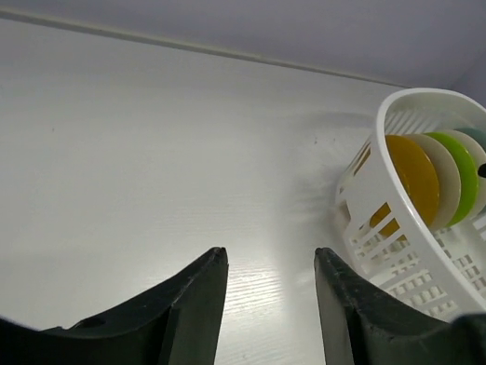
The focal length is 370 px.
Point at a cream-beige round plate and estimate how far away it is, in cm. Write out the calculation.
Position in the image: (447, 171)
Edge pixels: (428, 136), (449, 221)
Apparent span = sqrt((449 - 428)^2 + (221 - 136)^2) = 88 px
Actual span ≈ 12.4 cm
Distance = focal length * actual span / apparent span = 370 * 12.4 / 88 = 52.1 cm
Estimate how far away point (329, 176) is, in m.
0.603
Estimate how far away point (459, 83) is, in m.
0.963
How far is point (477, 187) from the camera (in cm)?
51.5
